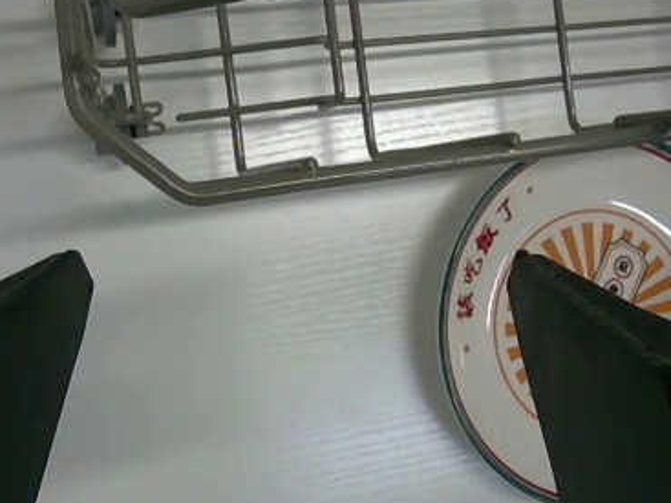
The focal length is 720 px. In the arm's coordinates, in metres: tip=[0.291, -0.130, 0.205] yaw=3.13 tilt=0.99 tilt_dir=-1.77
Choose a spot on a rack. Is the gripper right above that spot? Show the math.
Rack: at (273, 33)
Where the gripper would land: (199, 256)
Error right in the picture ≈ 0.033 m
Error up in the picture ≈ 0.105 m
Picture right, in the arm's axes = (cos(yaw), sin(yaw)) = (cos(3.13), sin(3.13)) = (-1.000, 0.012)
Picture up, in the arm's axes = (-sin(yaw), cos(yaw)) = (-0.012, -1.000)
Move = error right × picture right + error up × picture up = 0.033 × (-1.000, 0.012) + 0.105 × (-0.012, -1.000) = (-0.034, -0.105) m
Target = tip + move = (0.291, -0.130) + (-0.034, -0.105) = (0.257, -0.235) m
Length of the move = √((-0.034)² + (-0.105)²) = 0.110 m
Lined up (within 0.02 m)? 0.110 ≥ 0.02, so no
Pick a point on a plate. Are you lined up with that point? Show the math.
Plate: at (639, 220)
Where the gripper would land: (199, 256)
Error right in the picture ≈ 0.240 m
Error up in the picture ≈ 0.016 m
Picture right, in the arm's axes = (cos(yaw), sin(yaw)) = (cos(3.13), sin(3.13)) = (-1.000, 0.012)
Picture up, in the arm's axes = (-sin(yaw), cos(yaw)) = (-0.012, -1.000)
Move = error right × picture right + error up × picture up = 0.240 × (-1.000, 0.012) + 0.016 × (-0.012, -1.000) = (-0.240, -0.013) m
Target = tip + move = (0.291, -0.130) + (-0.240, -0.013) = (0.051, -0.143) m
Length of the move = √((-0.240)² + (-0.013)²) = 0.240 m
Lined up (within 0.02 m)? 0.240 ≥ 0.02, so no
